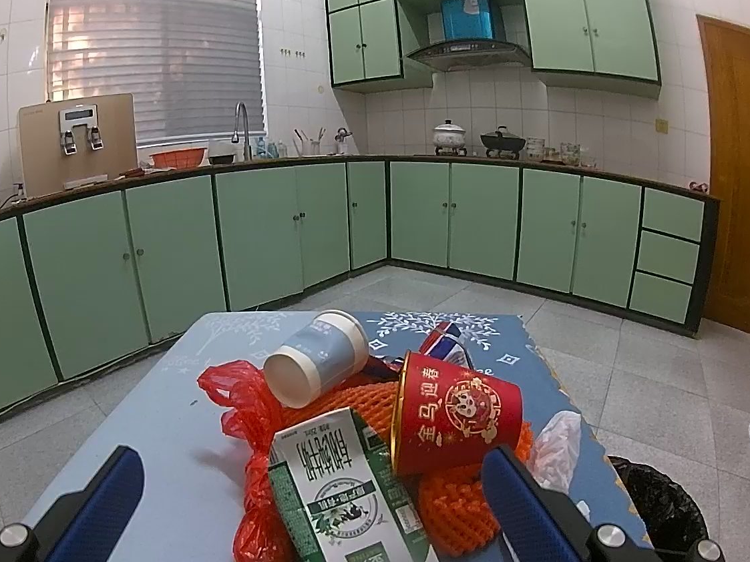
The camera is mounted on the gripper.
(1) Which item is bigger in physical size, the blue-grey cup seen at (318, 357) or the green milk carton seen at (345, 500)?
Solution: The green milk carton.
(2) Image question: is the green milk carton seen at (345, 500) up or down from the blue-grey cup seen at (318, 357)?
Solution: Down.
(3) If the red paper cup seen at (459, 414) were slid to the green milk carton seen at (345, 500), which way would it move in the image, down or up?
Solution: Down.
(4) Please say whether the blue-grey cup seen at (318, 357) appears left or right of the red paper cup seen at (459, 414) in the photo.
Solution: Left.
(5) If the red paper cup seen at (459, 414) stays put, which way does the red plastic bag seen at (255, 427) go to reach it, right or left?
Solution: Right.
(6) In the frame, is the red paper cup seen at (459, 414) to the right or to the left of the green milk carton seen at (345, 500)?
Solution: Right.
